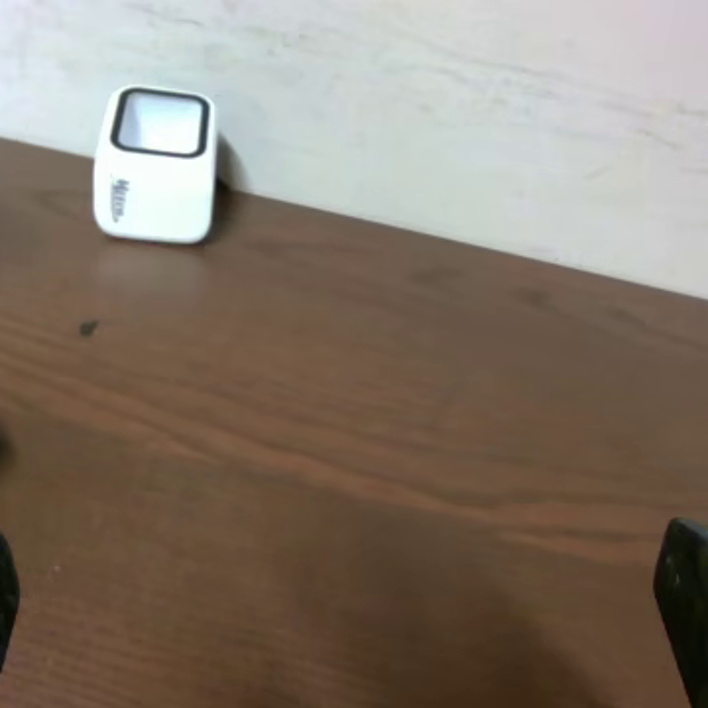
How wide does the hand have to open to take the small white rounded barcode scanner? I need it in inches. 3.4 inches
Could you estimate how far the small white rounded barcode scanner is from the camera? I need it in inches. 19.5 inches
